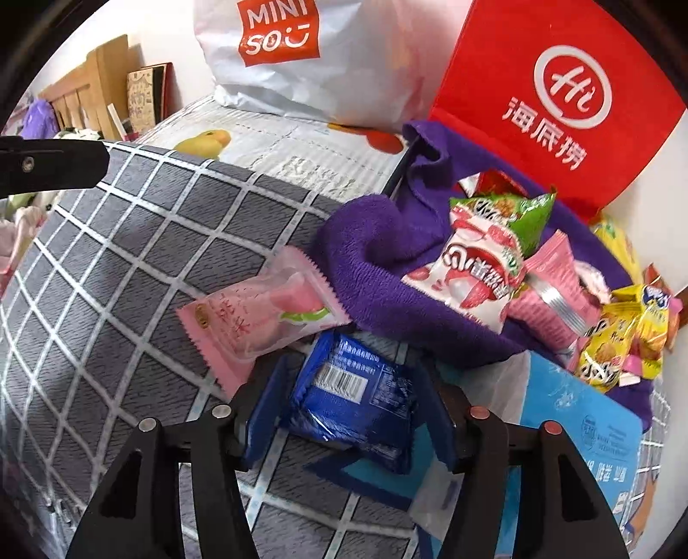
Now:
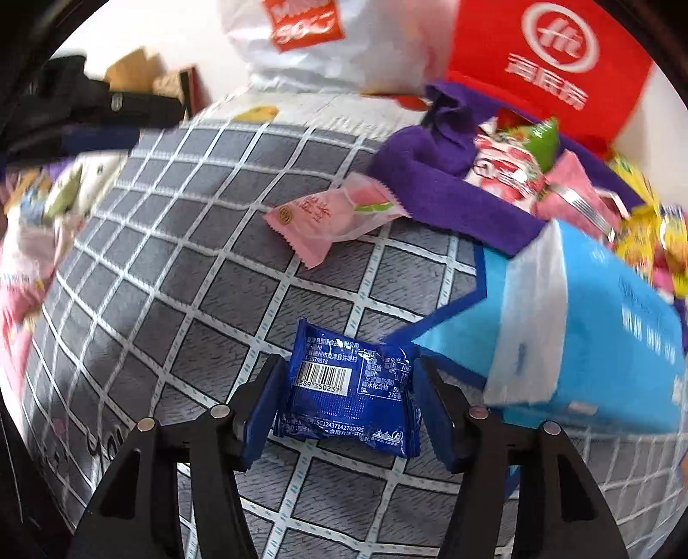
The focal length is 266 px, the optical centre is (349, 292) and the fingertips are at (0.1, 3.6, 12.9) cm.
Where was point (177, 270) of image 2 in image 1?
[100, 349]
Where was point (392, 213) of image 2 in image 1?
[327, 324]
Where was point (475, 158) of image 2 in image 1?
[446, 242]
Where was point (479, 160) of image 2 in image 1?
[451, 246]
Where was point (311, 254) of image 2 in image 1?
[230, 373]
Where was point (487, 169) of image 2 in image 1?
[459, 258]
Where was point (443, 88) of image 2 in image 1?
[424, 131]
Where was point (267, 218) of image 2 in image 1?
[183, 314]
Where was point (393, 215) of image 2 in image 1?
[328, 325]
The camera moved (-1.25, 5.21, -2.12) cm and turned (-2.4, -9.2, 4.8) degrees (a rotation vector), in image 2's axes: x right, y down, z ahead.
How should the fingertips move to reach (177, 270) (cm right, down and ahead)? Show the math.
Same point in image 1: (100, 349)
Lens distortion: too large to triangulate
Depth ≈ 14.1 cm
Right of the camera ≈ -10.7 cm
Down from the camera ≈ -1.4 cm
Offset = (right, down, depth) - fingertips = (-10.7, -1.4, 14.1) - (0.1, 3.6, 12.9) = (-10.8, -5.0, 1.2) cm
Between the fingers? no
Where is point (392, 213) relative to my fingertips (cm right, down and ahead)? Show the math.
Same point in image 1: (327, 324)
Lens distortion: small
Without the rotation = (327, 324) rotated by (2.4, 9.2, -4.8) degrees = (372, 313)
Shift in y = 313 - 213 = 100 px
Pixels from centre = 313 - 292 = 21 px
Depth = (focal length * move down - pixels from centre * move ahead) / shift = (266 * 5.21 - 21 * (-2.12)) / 100 = (1385.86 - (-44.52)) / 100 = 1430.38 / 100 = 14.3 cm
Right of the camera ≈ 2.4 cm
Down from the camera ≈ -4.4 cm
Offset = (right, down, depth) - fingertips = (2.4, -4.4, 14.3) - (0.1, 3.6, 12.9) = (2.3, -8.0, 1.4) cm
Between the fingers? no
